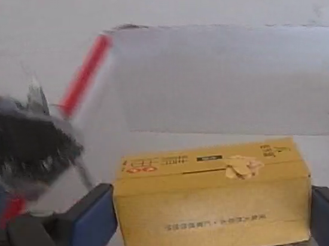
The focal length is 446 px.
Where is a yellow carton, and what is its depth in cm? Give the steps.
Position in the image: (215, 197)
Edge pixels: (116, 212), (311, 189)
Size in the image = √((311 - 116)² + (212 - 189)²) = 196 px
Actual size ≈ 6.0 cm
Distance from the camera = focal length · actual size / size in the image = 446 · 6.0 / 196 = 13.7 cm
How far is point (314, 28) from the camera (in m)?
0.327
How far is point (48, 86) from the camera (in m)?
0.487
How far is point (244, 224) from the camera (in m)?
0.134
